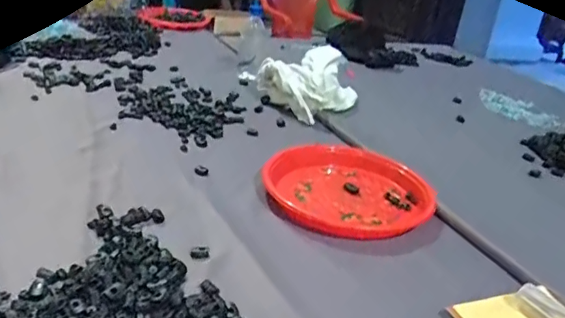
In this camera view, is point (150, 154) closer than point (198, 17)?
Yes

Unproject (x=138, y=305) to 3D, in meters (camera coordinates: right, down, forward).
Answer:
(-0.141, 0.144, 0.512)

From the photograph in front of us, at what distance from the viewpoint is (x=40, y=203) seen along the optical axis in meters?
0.689

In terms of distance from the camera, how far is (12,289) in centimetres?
52.8

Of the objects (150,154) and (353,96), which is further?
(353,96)

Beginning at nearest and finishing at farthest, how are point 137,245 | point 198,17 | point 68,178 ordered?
point 137,245 → point 68,178 → point 198,17

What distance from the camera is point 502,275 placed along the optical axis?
68.6 cm

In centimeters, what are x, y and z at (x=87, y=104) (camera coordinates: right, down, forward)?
(-38.5, -10.7, 102.8)

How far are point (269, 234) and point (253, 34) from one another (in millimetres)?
775

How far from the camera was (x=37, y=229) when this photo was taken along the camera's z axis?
63.2 cm

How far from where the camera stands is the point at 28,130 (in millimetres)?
883

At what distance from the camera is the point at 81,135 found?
2.903 ft

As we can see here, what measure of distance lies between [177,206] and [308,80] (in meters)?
0.484

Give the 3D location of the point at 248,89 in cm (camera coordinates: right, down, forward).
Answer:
(-8.1, -16.7, 125.2)

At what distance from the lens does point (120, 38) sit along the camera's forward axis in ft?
4.916

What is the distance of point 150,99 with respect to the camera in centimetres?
107.7

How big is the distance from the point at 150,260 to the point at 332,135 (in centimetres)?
57.5

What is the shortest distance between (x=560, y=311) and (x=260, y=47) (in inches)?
38.96

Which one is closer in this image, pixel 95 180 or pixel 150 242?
pixel 150 242

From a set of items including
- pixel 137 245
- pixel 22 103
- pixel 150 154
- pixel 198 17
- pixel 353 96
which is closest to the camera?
pixel 137 245

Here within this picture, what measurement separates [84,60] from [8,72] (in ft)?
0.661

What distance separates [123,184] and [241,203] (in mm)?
175

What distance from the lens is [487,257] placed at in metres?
0.702
